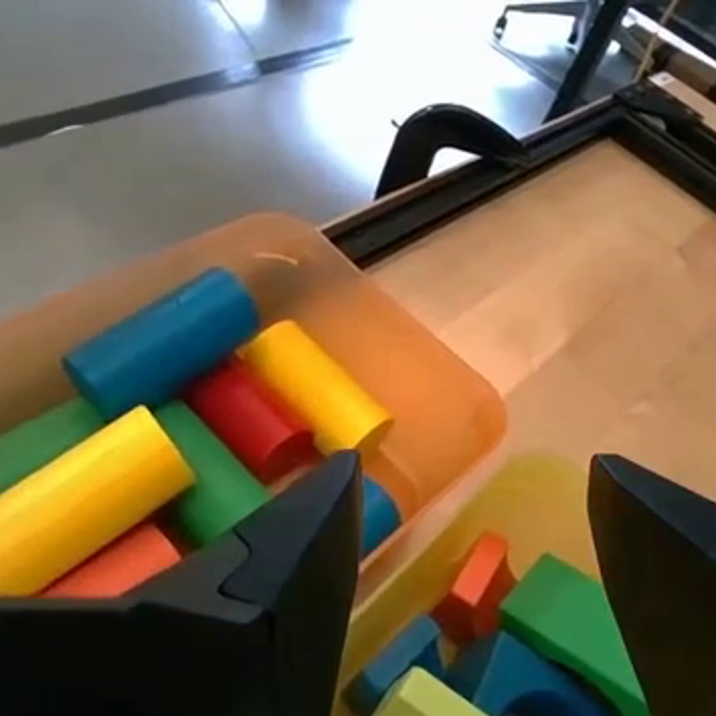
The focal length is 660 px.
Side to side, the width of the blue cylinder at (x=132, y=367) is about 3 cm.
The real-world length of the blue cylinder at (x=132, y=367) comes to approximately 6 cm.
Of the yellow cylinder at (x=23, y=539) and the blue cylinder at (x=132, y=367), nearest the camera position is the yellow cylinder.
